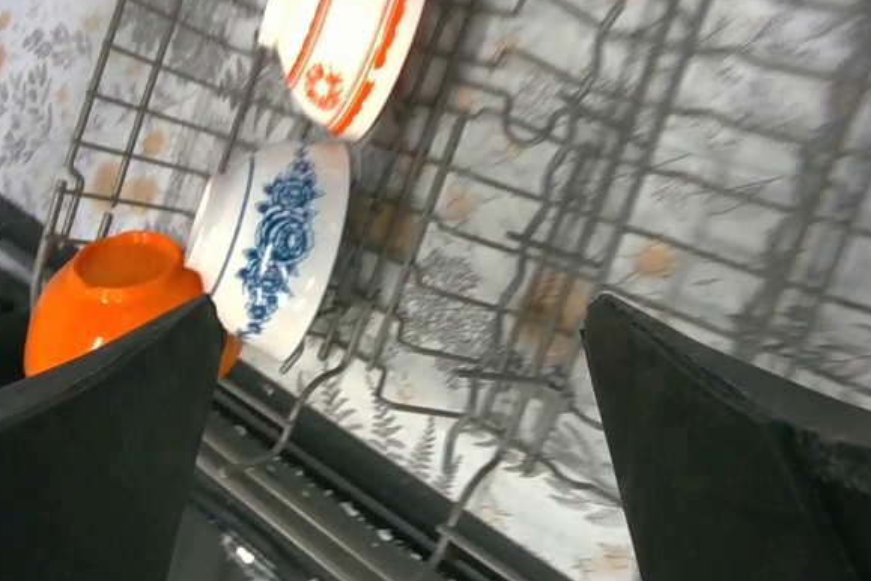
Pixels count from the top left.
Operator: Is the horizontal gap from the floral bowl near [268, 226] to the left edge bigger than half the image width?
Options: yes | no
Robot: no
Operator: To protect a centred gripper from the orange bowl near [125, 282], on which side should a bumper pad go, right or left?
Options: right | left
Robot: left
